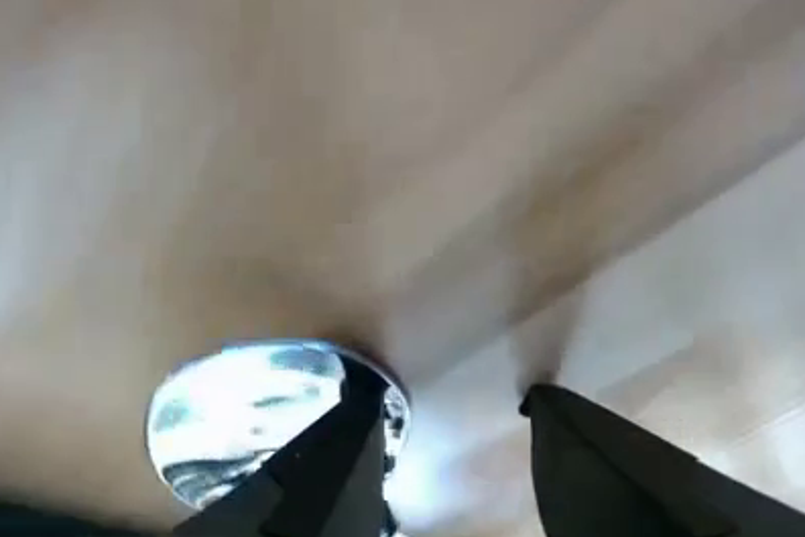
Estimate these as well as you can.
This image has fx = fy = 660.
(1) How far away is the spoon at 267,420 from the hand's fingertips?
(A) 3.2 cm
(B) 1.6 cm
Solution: A
